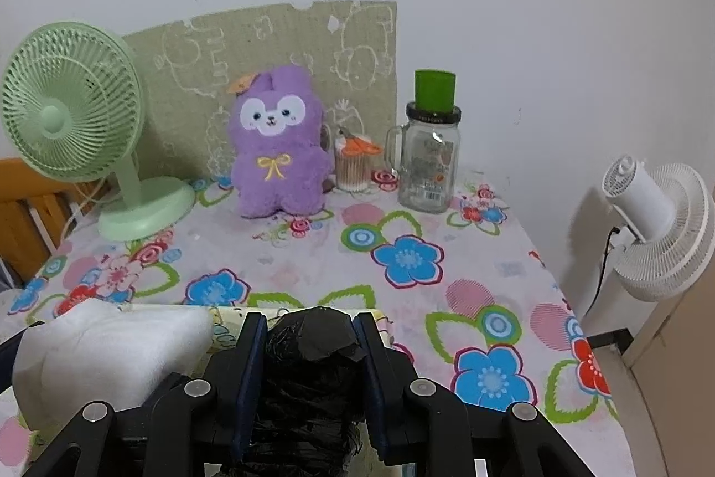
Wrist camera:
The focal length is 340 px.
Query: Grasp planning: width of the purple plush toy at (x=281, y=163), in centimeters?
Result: 12.0 cm
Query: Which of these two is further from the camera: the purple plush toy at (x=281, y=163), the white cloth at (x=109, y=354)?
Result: the purple plush toy
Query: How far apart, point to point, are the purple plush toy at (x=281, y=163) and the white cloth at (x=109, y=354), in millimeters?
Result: 359 mm
